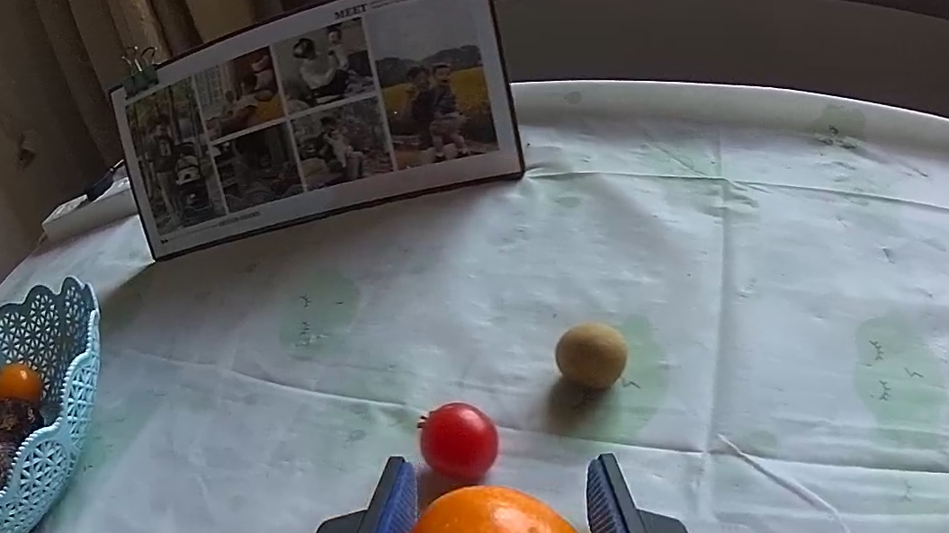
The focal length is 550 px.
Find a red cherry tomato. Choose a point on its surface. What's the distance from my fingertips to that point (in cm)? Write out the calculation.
Where the fingertips would meet: at (506, 481), depth ~ 12.9 cm
Red cherry tomato: at (459, 436), depth ~ 18.4 cm
Forward = object depth - fingertip depth = 18.4 - 12.9 = 5.5 cm
Right of the fingertips ~ -1.5 cm
Down from the fingertips ~ 0.0 cm
Total distance = sqrt(forward**2 + right**2 + down**2) = sqrt(5.5**2 + (-1.5)**2 + 0.0**2) = 5.7 cm
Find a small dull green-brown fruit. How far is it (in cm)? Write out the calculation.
Location: (588, 350)
Opposite edges: (557, 343), (624, 365)
Apparent size = sqrt((624 - 557)**2 + (365 - 343)**2) = 71 px
Actual size ~ 2.7 cm
Distance = focal length * actual size / apparent size = 550 * 2.7 / 71 = 20.9 cm
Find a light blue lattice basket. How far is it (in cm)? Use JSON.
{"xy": [54, 331], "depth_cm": 27.8}
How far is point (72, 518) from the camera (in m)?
0.201
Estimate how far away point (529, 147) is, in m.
0.371
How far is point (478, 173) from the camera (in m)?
0.349
